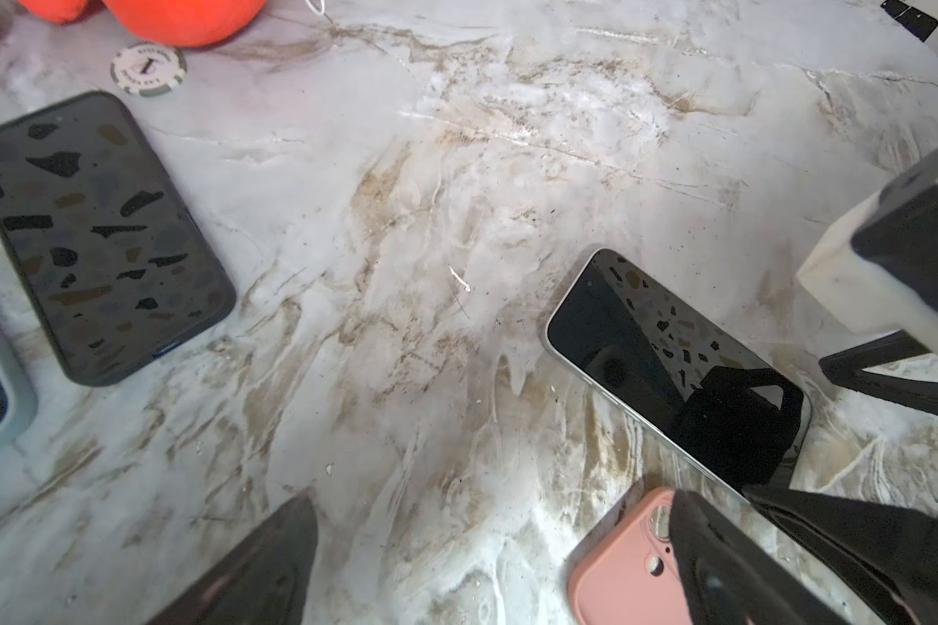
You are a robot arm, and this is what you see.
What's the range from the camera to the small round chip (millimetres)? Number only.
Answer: 237
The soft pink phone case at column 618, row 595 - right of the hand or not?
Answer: Yes.
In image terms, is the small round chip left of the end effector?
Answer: Yes.
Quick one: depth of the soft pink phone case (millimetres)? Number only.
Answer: 177
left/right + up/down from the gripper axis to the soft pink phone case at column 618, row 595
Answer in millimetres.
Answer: right by 58, then down by 105
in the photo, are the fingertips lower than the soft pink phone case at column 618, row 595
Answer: No.
